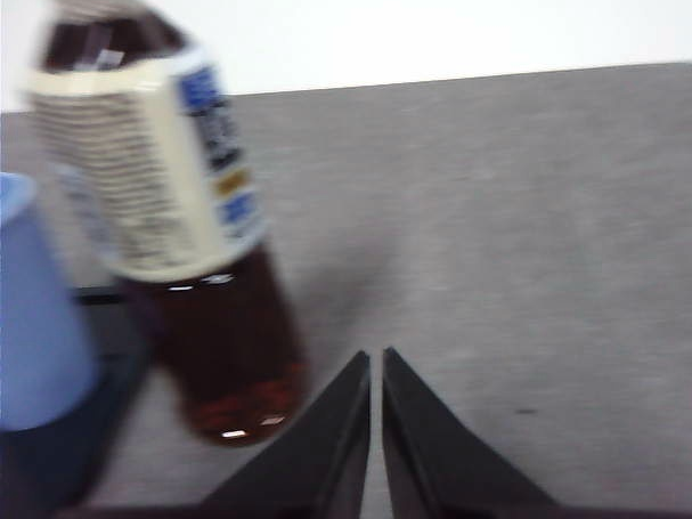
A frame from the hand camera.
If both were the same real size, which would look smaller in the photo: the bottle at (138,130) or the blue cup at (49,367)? the blue cup
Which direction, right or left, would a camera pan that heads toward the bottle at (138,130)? left
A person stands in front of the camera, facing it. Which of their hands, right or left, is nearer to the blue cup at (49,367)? right
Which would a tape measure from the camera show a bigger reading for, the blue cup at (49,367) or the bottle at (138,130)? the blue cup
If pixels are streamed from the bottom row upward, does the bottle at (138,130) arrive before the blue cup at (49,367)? no
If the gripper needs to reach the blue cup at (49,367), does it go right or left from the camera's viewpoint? left
